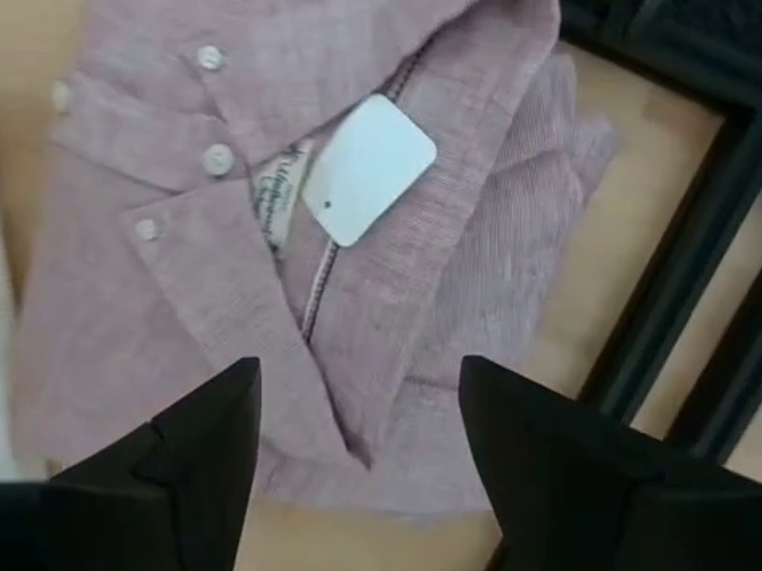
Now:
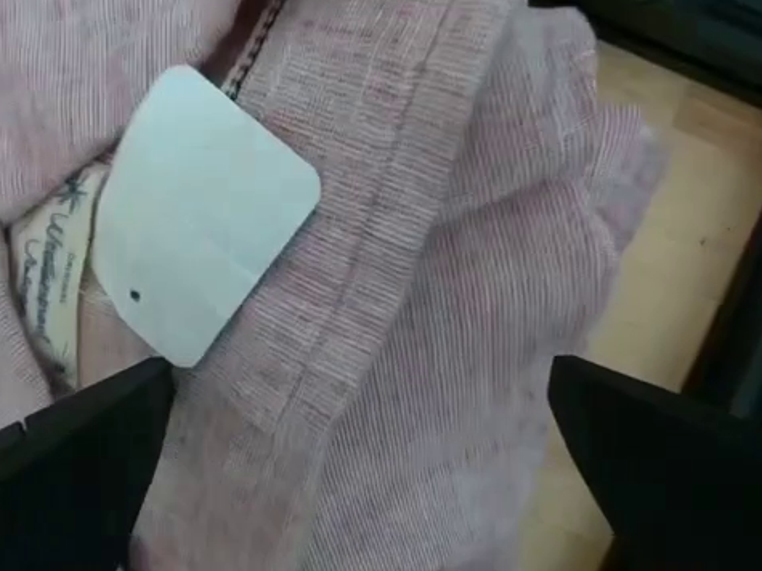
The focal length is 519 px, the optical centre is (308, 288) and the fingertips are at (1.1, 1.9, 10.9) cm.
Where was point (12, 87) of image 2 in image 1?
[255, 92]
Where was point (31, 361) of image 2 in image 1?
[262, 244]
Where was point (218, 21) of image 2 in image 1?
[389, 70]
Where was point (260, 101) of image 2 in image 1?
[408, 110]
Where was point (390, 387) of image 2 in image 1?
[458, 262]
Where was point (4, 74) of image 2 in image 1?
[250, 84]
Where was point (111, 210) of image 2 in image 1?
[321, 162]
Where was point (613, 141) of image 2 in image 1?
[586, 133]
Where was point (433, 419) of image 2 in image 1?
[479, 283]
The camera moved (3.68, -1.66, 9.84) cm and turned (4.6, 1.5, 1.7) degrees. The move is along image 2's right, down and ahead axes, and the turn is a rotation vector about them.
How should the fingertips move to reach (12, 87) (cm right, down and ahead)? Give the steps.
In image 1: (255, 92)
Lens distortion: small
Corrected for the turn = (255, 92) rotated by (-4.6, -1.5, -1.7) degrees = (238, 140)
Disparity in x = 238 - 12 = 226 px
Pixels from centre = 238 - 308 = -70 px
Depth = (focal length * move right - pixels from centre * move ahead) / disparity = (519 * 3.68 - (-70) * 9.84) / 226 = (1909.92 - (-688.8)) / 226 = 2598.72 / 226 = 11.5 cm
Right of the camera = (x - centre x) * depth / focal length = (12 - 308) * 11.5 / 519 = -6.6 cm
Down from the camera = (y - centre y) * depth / focal length = (87 - 288) * 11.5 / 519 = -4.5 cm
Offset = (right, down, depth) - fingertips = (-6.6, -4.5, 11.5) - (1.1, 1.9, 10.9) = (-7.7, -6.4, 0.6) cm
Between the fingers? no
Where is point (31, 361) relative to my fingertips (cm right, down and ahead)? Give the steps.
In image 1: (262, 244)
Lens distortion: small
Corrected for the turn = (262, 244) rotated by (-4.6, -1.5, -1.7) degrees = (248, 287)
Disparity in x = 248 - 31 = 217 px
Pixels from centre = 248 - 308 = -60 px
Depth = (focal length * move right - pixels from centre * move ahead) / disparity = (519 * 3.68 - (-60) * 9.84) / 217 = (1909.92 - (-590.4)) / 217 = 2500.32 / 217 = 11.5 cm
Right of the camera = (x - centre x) * depth / focal length = (31 - 308) * 11.5 / 519 = -6.1 cm
Down from the camera = (y - centre y) * depth / focal length = (361 - 288) * 11.5 / 519 = 1.6 cm
Offset = (right, down, depth) - fingertips = (-6.1, 1.6, 11.5) - (1.1, 1.9, 10.9) = (-7.2, -0.3, 0.6) cm
Between the fingers? no
